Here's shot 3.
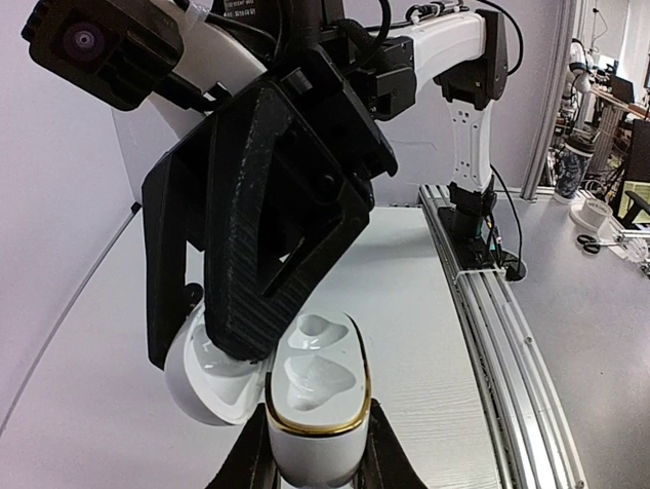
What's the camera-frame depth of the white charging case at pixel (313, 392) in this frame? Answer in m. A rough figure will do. approx. 0.07 m
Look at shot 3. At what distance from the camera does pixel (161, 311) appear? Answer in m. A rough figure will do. approx. 0.09 m
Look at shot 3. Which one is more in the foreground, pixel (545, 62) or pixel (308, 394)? pixel (308, 394)
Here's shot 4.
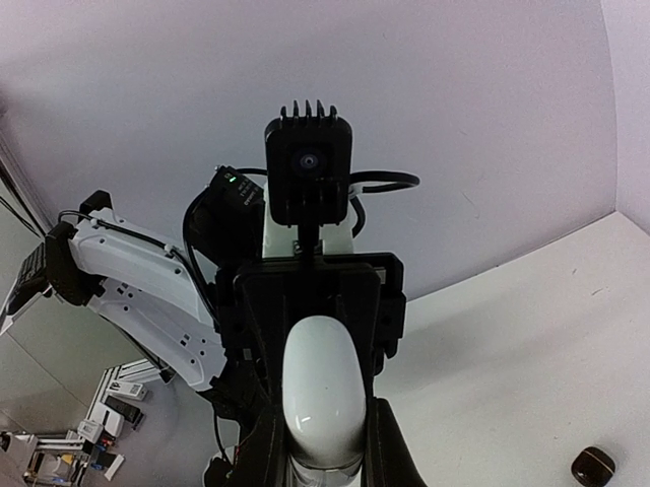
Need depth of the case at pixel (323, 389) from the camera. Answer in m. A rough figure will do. approx. 0.08 m
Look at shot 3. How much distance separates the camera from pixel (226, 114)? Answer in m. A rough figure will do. approx. 0.10 m
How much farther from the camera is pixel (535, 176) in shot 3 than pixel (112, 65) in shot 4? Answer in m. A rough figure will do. 0.38 m
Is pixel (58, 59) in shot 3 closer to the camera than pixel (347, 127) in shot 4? yes
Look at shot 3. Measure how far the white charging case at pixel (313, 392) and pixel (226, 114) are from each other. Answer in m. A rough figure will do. approx. 0.08 m
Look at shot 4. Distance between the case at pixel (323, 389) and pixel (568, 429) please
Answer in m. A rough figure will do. approx. 0.44 m
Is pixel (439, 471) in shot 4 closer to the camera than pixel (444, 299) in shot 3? yes
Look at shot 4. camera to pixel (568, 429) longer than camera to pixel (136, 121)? no
